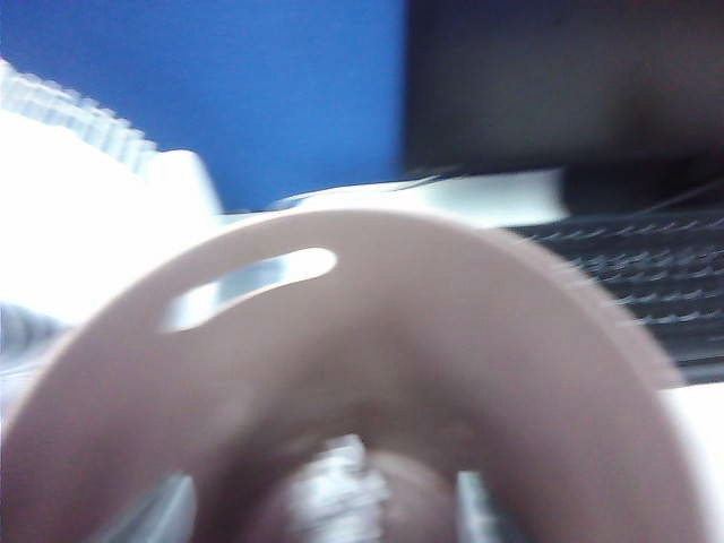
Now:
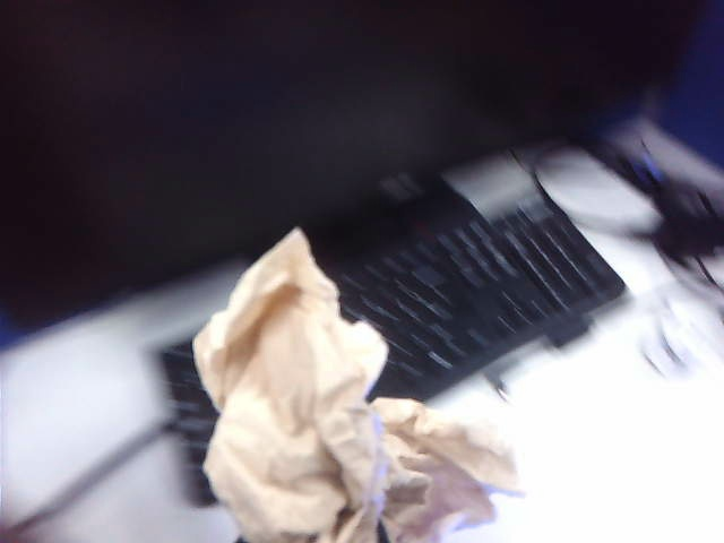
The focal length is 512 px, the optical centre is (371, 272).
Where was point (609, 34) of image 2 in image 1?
out of view
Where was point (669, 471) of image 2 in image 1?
out of view
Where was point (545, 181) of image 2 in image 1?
out of view
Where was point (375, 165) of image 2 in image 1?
out of view
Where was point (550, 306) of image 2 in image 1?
out of view
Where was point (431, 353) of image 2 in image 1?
out of view
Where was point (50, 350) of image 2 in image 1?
[347, 201]
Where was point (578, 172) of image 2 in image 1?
out of view
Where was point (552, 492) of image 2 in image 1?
out of view
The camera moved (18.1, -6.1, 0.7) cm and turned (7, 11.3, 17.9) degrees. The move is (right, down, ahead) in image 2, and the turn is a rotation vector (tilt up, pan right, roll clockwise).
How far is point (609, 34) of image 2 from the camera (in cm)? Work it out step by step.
Same point in image 1: out of view, so can't triangulate
Estimated depth: about 43.9 cm
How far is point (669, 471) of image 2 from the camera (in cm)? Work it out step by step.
Same point in image 1: out of view, so can't triangulate
Estimated depth: about 41.6 cm
